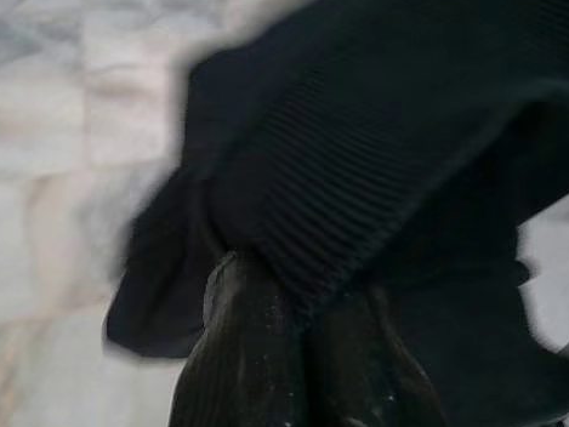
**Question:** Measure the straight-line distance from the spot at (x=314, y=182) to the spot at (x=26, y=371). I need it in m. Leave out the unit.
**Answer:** 0.849

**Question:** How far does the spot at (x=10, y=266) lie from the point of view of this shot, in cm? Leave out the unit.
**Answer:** 79.9

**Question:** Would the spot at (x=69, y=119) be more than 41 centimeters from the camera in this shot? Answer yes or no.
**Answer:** yes

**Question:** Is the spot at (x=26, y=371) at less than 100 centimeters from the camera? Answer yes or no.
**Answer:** yes

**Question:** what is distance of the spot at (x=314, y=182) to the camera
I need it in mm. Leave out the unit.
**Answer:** 80

